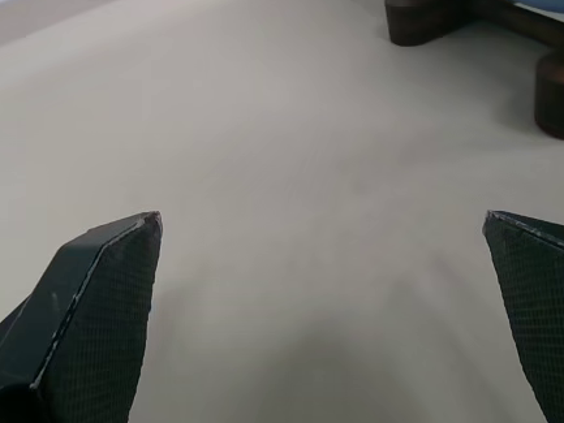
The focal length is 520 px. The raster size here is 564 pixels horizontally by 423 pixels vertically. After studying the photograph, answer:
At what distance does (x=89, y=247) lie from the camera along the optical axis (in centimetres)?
7.6

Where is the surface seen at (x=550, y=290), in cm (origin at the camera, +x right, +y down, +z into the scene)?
(4.1, 1.2, 8.0)

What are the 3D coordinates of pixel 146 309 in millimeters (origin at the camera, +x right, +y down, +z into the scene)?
(-25, 18, 94)

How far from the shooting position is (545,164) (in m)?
0.145

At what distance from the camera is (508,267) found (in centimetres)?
9.4

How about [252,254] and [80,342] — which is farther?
[252,254]

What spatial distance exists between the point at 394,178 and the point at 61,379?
4.46 inches

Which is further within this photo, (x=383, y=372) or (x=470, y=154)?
(x=470, y=154)

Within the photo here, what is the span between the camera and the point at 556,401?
0.079 m

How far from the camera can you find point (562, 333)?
0.077 meters

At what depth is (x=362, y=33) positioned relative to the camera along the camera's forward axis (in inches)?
9.37

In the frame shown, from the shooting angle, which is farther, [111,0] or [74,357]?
[111,0]

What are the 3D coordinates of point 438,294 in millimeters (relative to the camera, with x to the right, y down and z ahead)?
(36, 19, 121)

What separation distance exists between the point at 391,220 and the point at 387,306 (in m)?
0.028

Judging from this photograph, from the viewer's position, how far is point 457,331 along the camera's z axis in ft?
0.370

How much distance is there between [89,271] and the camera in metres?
0.071

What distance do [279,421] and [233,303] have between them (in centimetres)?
3.4

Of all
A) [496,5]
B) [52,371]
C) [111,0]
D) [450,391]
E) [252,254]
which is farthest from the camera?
[111,0]

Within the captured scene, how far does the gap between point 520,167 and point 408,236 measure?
4.1cm

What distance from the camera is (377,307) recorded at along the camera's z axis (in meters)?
0.123

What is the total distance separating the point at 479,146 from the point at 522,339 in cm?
8.1

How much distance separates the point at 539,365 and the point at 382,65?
0.497ft

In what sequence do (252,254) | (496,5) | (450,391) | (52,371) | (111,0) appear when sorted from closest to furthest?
1. (52,371)
2. (450,391)
3. (252,254)
4. (496,5)
5. (111,0)
